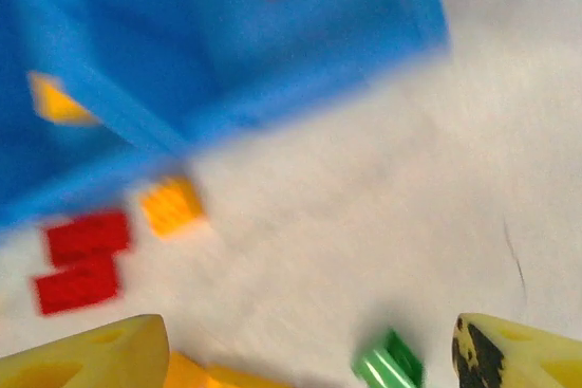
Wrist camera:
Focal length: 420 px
Tool tip moves 210 mm along its heading. Still short of the green brick @ 389,368 afterwards? Answer: No
Relative to the gripper's current aim, how far over and up or down is the green brick @ 389,368? Answer: Right 44 mm, then down 116 mm
